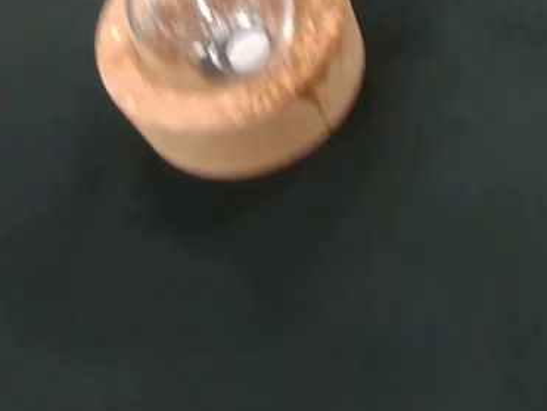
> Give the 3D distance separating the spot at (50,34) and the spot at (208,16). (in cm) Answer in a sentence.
The 3D distance between the spot at (50,34) and the spot at (208,16) comes to 9.1 cm.
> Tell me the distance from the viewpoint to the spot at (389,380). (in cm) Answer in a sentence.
The z-distance from the camera to the spot at (389,380) is 23.9 cm.
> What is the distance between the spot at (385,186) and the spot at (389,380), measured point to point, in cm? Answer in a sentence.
Between the spot at (385,186) and the spot at (389,380), the distance is 5.9 cm.
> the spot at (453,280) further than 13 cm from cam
yes
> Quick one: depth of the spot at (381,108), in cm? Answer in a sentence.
Looking through the camera, the spot at (381,108) is about 27.7 cm away.
